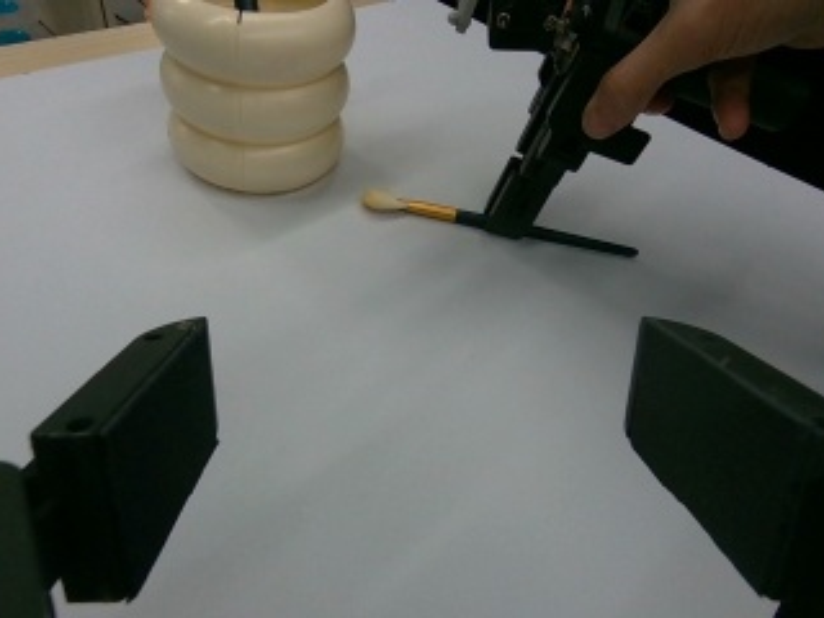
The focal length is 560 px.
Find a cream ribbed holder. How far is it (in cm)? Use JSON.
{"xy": [251, 68], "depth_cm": 26.4}
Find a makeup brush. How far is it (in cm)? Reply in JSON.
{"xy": [379, 199], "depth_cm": 32.8}
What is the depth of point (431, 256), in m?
0.31
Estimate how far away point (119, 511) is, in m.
0.07
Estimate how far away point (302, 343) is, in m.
0.26
